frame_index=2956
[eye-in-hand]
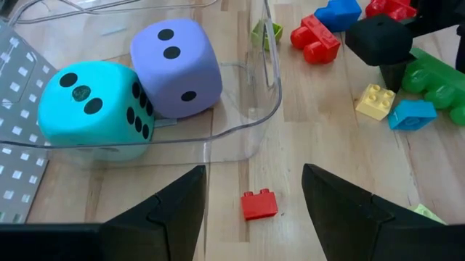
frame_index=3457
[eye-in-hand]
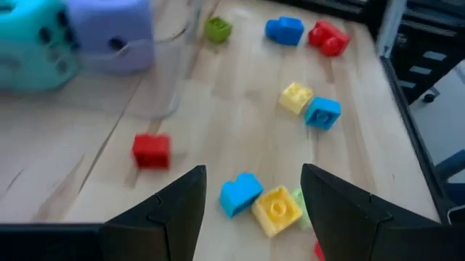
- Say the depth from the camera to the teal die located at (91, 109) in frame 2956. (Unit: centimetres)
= 20.6
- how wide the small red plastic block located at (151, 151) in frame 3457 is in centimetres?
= 3.3
